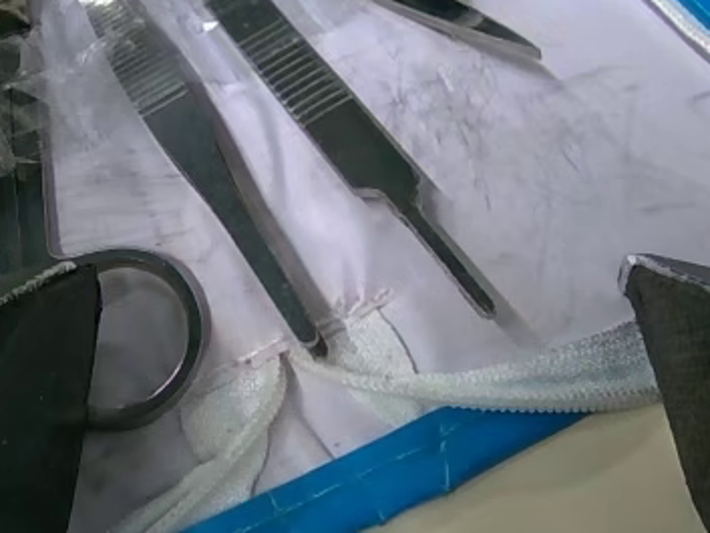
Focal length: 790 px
[request] Is it the surface at column 544, row 55 or the surface at column 682, row 344 that's closer to the camera?
[a] the surface at column 544, row 55
[b] the surface at column 682, row 344
[reply] [b]
[request] Is it the surface at column 59, row 39 or the surface at column 630, row 457 that's closer to the camera?
[a] the surface at column 59, row 39
[b] the surface at column 630, row 457
[reply] [b]
[request] Is it the surface at column 495, row 67 or the surface at column 704, row 525 that's closer to the camera?
[a] the surface at column 704, row 525
[b] the surface at column 495, row 67
[reply] [a]
[request] The surface at column 27, row 196 is less than 2 in from camera, true?
[a] Yes
[b] No
[reply] [b]
[request] How far do you reckon the surface at column 544, row 55 is from the surface at column 495, row 67?
[reply] 0.3 in
